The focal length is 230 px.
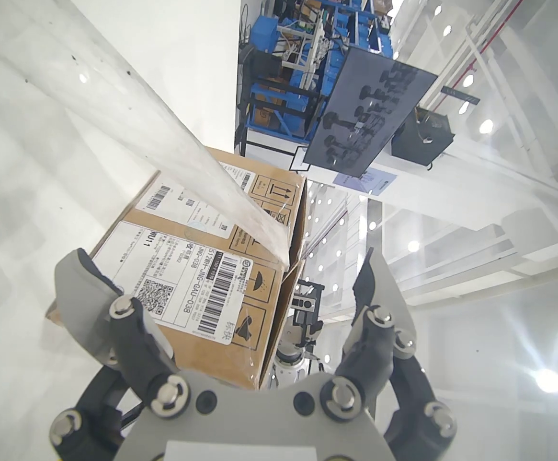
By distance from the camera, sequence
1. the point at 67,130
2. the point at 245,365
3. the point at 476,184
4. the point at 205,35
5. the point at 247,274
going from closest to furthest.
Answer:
1. the point at 67,130
2. the point at 245,365
3. the point at 247,274
4. the point at 205,35
5. the point at 476,184

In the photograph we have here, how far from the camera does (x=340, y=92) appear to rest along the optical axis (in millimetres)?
2369

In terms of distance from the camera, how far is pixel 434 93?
444.8cm

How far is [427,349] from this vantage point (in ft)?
15.516

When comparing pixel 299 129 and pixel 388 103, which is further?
pixel 299 129

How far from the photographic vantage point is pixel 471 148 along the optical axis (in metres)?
4.157

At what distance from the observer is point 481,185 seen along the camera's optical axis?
12.983 ft

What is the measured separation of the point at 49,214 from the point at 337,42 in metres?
4.236

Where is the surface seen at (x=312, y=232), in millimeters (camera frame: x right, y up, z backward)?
(909, -70, -6490)

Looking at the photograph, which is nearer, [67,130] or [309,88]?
[67,130]

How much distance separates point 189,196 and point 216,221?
0.138ft

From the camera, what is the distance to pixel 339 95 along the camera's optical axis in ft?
7.881

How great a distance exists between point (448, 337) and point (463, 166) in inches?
125.32

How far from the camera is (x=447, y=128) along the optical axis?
3.443m

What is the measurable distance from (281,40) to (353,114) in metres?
1.684

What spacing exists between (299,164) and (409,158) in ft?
6.020

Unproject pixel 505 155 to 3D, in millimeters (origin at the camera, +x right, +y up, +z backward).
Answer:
(3982, 1324, -4142)

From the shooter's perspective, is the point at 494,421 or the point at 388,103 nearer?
the point at 388,103

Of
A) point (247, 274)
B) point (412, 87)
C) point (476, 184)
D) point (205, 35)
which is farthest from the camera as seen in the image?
point (476, 184)

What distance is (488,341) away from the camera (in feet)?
12.750

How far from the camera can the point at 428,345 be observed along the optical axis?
474.4cm

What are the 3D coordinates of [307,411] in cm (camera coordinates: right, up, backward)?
(0.7, -4.4, -5.4)

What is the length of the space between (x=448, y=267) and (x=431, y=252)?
0.557 meters
